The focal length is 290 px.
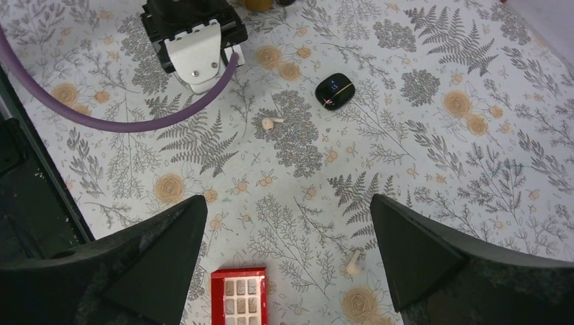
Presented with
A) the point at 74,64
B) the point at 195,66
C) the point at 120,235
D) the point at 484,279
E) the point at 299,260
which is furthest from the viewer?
the point at 74,64

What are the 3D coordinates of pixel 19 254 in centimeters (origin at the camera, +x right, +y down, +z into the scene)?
(-34.6, 11.4, 37.0)

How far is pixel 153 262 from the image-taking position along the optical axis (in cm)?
9.3

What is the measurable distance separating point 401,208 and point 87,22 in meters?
0.547

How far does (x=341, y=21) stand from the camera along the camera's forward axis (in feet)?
1.492

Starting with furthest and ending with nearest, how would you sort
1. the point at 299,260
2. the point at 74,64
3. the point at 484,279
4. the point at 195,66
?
the point at 74,64 → the point at 299,260 → the point at 195,66 → the point at 484,279

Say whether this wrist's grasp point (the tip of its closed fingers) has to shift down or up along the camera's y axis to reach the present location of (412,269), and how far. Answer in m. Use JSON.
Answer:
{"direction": "down", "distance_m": 0.017}

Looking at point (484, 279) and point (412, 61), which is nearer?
point (484, 279)

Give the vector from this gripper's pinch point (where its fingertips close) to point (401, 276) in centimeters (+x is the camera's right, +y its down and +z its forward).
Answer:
(4.3, 2.4, -3.9)

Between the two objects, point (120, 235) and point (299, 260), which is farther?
point (299, 260)

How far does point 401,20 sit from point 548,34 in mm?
228

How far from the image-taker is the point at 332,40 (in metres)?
0.447

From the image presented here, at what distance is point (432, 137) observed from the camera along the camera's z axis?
0.414 meters

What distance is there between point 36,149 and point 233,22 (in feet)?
1.091

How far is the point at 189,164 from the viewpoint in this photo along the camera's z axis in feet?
1.322

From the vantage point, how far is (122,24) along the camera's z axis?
1.479 feet

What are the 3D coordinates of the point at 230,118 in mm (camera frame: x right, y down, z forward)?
(-85, -67, 418)

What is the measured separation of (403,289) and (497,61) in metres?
0.479

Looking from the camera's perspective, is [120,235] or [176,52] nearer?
[120,235]

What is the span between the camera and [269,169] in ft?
1.320

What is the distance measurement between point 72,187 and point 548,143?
26.36 inches

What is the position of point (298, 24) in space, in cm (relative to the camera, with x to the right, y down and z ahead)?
(1.4, -21.9, 45.2)

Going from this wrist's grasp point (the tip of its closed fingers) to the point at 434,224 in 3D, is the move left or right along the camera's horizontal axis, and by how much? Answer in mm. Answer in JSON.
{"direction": "right", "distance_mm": 51}

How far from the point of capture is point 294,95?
426 millimetres

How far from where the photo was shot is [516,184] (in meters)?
0.400

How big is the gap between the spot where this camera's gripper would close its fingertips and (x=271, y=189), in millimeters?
249

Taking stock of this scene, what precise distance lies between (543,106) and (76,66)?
2.287 ft
